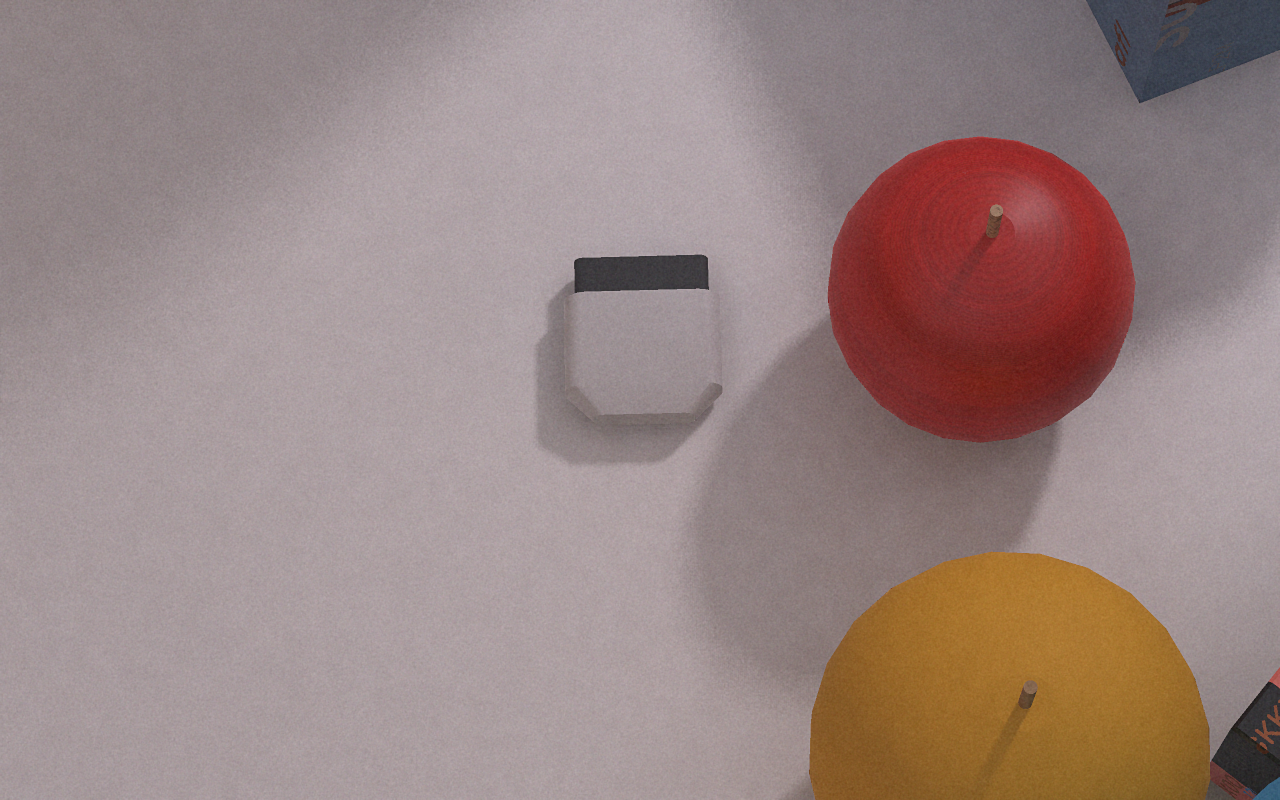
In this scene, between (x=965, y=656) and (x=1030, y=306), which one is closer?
(x=965, y=656)

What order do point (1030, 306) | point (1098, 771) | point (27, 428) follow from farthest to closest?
point (27, 428) → point (1030, 306) → point (1098, 771)

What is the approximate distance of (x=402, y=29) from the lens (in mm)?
678

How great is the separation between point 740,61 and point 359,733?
0.17 m

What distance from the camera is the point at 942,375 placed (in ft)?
1.97

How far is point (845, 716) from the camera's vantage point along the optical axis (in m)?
0.56

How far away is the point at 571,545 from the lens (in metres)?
0.64

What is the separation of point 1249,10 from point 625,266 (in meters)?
0.14

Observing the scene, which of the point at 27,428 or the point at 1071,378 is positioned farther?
the point at 27,428

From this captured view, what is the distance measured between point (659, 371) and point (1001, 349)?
7.9 cm

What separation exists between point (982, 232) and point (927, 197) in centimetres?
1.4

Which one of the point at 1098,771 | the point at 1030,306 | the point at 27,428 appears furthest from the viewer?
the point at 27,428

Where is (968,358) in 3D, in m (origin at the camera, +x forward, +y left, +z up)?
(0.596, -0.064, 0.008)

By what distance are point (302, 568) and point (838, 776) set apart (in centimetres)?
13.2

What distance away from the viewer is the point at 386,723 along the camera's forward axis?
2.041 feet

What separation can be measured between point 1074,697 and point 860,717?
0.04 meters

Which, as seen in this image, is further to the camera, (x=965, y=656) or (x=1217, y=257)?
(x=1217, y=257)

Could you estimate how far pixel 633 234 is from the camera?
65.9 centimetres

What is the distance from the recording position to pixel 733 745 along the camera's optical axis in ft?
2.03

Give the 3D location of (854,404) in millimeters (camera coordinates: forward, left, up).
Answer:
(644, -45, -1)

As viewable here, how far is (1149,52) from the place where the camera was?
648mm

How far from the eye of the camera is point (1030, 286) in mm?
593

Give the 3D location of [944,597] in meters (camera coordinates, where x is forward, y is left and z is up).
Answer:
(0.565, -0.056, -0.036)
